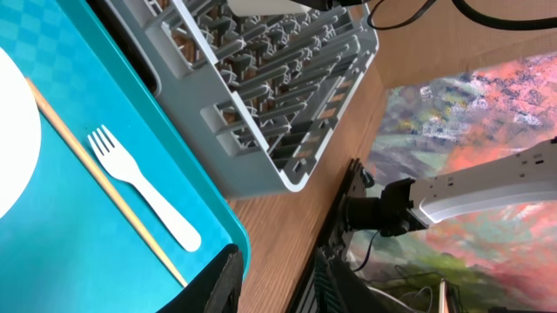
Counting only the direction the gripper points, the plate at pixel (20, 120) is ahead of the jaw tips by 12.6 cm.
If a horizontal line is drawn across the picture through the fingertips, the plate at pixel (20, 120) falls above it.
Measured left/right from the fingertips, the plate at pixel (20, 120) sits 19.0 cm left.
